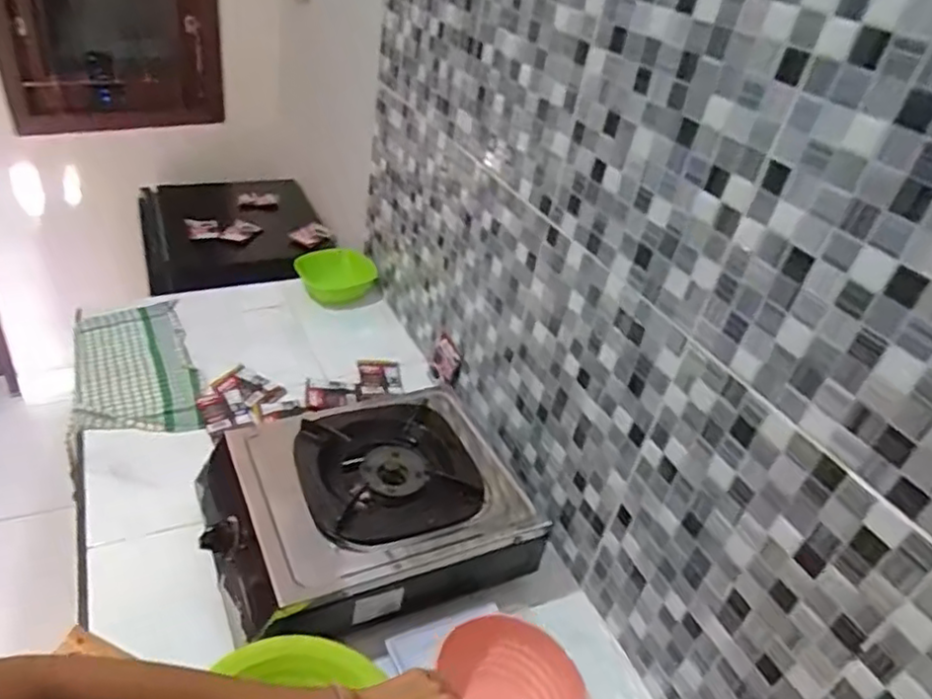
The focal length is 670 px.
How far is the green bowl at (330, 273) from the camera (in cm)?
136.5
